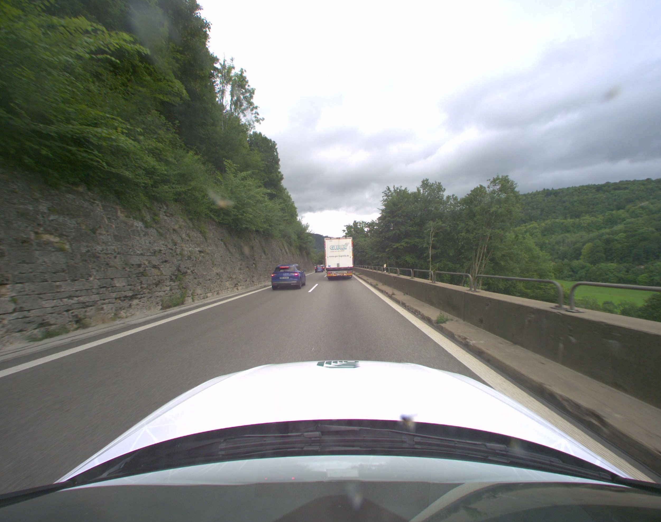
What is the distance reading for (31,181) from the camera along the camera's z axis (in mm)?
6363

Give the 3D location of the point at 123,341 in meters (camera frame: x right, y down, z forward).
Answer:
(-4.44, 1.70, 5.57)

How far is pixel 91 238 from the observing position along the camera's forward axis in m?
7.42

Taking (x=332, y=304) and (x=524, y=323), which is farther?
(x=332, y=304)

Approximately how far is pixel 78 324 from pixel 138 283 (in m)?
2.37

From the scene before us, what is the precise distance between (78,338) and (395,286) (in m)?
11.9

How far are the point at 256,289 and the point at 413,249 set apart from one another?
52.8m

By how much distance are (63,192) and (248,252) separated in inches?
522

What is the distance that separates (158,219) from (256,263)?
1115cm

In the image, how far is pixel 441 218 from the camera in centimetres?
5501

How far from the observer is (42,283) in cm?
588

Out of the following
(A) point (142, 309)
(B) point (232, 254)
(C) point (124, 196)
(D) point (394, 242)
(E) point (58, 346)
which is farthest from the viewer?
(D) point (394, 242)

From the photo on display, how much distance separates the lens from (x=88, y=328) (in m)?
6.42

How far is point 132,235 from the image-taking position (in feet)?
29.5

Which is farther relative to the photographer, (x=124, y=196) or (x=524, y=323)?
(x=124, y=196)

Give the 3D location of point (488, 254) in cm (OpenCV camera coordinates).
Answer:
(2852, -119, 4567)

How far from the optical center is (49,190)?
6.69 m

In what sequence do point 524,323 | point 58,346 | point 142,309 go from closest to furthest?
1. point 524,323
2. point 58,346
3. point 142,309

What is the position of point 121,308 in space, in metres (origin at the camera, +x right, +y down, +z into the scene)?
(-6.10, 1.38, 7.60)

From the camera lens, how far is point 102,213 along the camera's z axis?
802 centimetres

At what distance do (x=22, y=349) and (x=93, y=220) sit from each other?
413 cm

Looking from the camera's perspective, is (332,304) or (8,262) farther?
(332,304)

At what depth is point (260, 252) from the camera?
23.4 m
